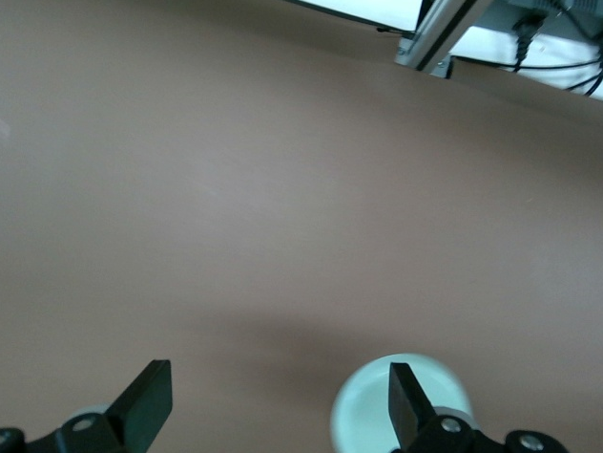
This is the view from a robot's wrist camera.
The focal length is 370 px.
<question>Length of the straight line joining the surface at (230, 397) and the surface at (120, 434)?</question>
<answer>40.7cm</answer>
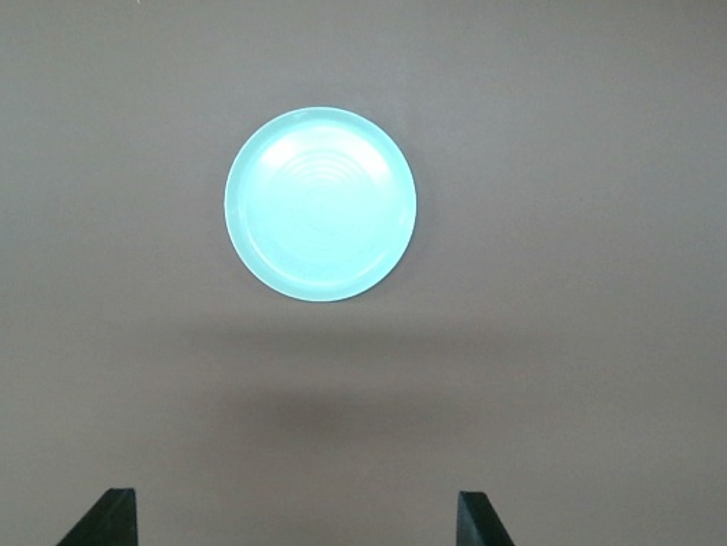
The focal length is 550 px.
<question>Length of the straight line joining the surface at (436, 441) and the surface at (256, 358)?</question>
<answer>20.6cm</answer>
